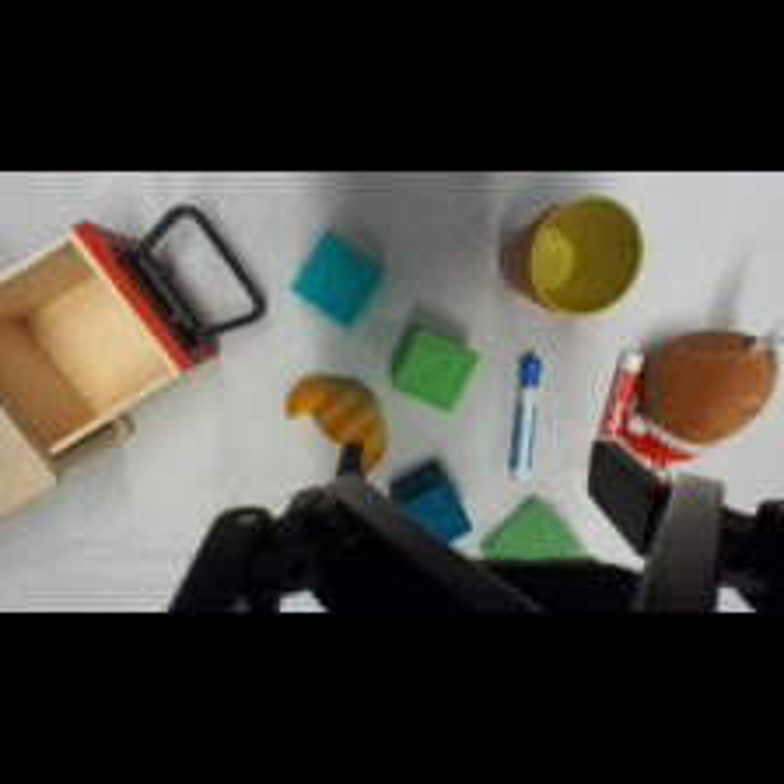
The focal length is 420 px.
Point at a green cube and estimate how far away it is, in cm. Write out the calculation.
Pixel: (432, 369)
Endpoints: (401, 353), (464, 385)
Size in the image = √((464 − 401)² + (385 − 353)²) = 71 px
Real size ≈ 6.1 cm
Depth = focal length × real size ÷ size in the image = 420 × 6.1 ÷ 71 = 36.1 cm
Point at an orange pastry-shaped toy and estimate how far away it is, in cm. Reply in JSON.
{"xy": [348, 411], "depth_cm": 38.9}
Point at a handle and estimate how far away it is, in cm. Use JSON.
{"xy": [145, 260], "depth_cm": 32.9}
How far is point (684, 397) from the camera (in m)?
0.366
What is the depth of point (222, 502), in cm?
42.8
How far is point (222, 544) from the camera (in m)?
0.093
